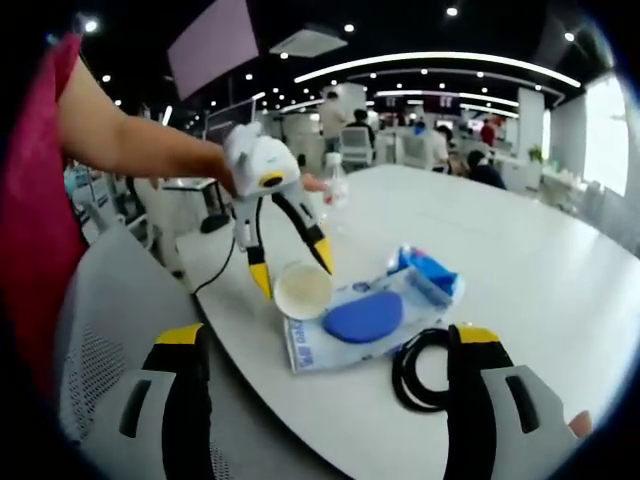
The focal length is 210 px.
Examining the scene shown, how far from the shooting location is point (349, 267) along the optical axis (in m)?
0.376

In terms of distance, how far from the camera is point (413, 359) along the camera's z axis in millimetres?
195

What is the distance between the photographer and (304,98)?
4.786 metres

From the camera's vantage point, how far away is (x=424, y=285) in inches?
10.74

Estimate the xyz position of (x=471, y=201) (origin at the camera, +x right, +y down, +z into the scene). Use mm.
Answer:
(538, -126, 632)

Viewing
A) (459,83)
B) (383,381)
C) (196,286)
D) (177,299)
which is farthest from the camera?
(459,83)

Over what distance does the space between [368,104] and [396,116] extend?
2.140 meters

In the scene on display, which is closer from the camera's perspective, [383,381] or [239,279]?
[383,381]

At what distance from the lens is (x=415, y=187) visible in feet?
2.572

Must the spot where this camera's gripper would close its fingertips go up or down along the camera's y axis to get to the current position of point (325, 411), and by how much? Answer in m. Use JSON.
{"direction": "down", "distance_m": 0.123}

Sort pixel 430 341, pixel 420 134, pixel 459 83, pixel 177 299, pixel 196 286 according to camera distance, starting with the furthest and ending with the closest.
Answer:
pixel 459 83 > pixel 420 134 > pixel 196 286 > pixel 177 299 > pixel 430 341

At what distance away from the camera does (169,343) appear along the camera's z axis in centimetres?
6.8

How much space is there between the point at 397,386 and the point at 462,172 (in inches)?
111.09

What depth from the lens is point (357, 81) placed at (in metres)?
4.471

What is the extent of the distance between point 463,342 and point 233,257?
440 mm

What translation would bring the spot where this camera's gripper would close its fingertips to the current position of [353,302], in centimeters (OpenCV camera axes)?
(3.0, 3.8, 15.7)

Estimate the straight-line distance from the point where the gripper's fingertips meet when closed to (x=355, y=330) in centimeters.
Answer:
12.8

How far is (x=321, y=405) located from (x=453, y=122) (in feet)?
11.559

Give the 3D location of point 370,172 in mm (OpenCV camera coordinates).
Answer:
(236, -324, 1033)

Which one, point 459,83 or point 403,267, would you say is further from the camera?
point 459,83

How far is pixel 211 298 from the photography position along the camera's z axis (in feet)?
1.042

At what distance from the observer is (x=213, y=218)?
0.567m

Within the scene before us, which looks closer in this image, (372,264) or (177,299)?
(177,299)

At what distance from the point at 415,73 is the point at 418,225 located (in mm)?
5675

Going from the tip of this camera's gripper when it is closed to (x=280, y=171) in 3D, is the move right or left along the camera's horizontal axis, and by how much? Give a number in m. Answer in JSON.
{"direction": "left", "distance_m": 0.057}

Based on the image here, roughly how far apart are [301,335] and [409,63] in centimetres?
574.3

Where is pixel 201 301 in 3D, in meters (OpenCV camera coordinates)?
(-0.212, 0.114, 0.310)
